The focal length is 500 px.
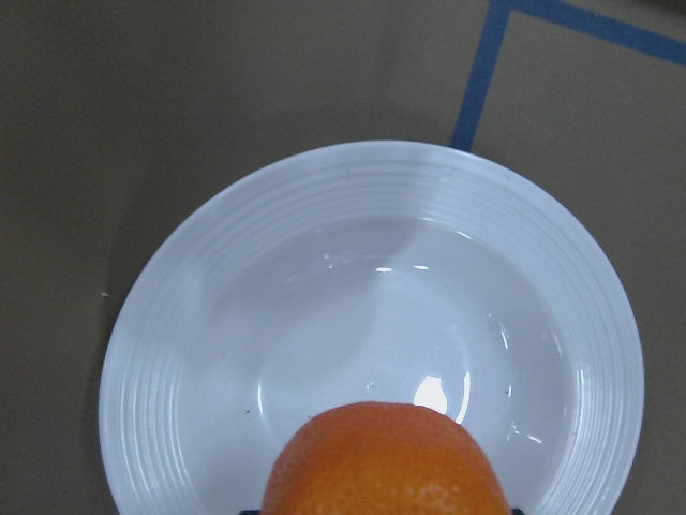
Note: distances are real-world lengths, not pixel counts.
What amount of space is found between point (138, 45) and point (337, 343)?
0.502 feet

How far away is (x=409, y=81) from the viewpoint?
220 millimetres

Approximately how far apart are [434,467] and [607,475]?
0.406 feet

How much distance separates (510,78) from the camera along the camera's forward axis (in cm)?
22.5

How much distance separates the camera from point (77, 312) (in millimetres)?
220

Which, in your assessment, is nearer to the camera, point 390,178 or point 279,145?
point 390,178

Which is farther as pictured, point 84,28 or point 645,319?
point 645,319

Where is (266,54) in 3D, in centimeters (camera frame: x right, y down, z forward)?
(-3.3, -8.8, 21.3)

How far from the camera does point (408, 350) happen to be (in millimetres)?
229

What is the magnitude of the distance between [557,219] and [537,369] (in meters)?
0.07

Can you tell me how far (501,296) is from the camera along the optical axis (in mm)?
215

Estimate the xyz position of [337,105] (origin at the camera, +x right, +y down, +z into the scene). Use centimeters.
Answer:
(-0.3, -6.8, 21.8)

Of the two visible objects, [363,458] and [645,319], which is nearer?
[363,458]

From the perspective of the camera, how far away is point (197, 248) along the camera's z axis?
0.614 ft

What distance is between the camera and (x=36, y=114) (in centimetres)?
20.8

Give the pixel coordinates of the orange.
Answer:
(386,465)

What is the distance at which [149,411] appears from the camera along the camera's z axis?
0.20m

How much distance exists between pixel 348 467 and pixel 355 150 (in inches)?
4.29
